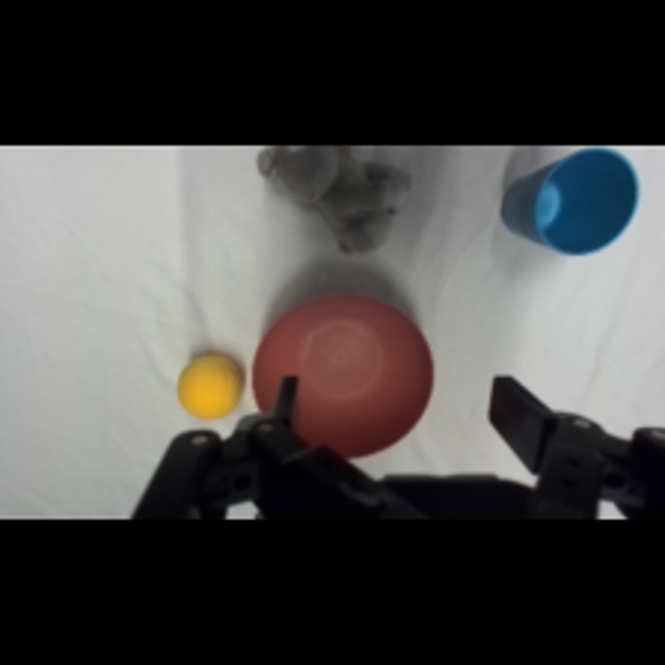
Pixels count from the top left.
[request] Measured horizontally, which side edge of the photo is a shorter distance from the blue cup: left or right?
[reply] right
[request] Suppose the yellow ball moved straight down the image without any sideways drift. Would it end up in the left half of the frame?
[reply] yes
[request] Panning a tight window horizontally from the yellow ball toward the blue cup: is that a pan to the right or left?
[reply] right
